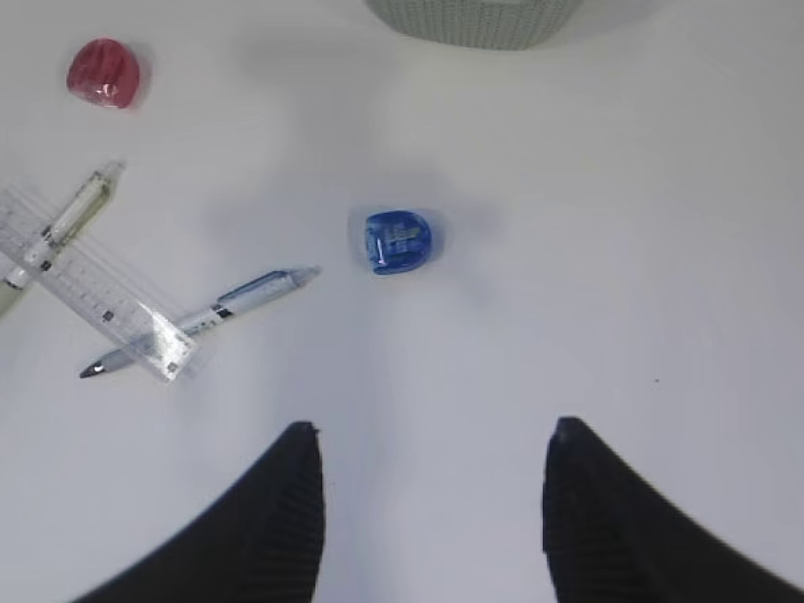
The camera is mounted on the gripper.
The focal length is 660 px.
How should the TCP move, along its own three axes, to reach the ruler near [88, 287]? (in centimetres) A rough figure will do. Left 20 cm, down 9 cm, forward 28 cm
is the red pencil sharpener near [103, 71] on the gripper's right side No
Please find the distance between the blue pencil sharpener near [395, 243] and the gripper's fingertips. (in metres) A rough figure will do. Approx. 0.29 m
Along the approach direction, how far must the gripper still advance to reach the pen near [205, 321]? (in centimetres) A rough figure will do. Approx. 26 cm
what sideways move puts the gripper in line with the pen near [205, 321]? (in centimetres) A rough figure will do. Left 13 cm
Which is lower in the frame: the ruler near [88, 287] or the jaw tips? The jaw tips
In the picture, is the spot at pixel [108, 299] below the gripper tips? No
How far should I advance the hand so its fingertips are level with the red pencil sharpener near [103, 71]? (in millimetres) Approx. 344 mm
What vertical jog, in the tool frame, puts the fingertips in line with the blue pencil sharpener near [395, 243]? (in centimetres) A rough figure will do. Down 6 cm
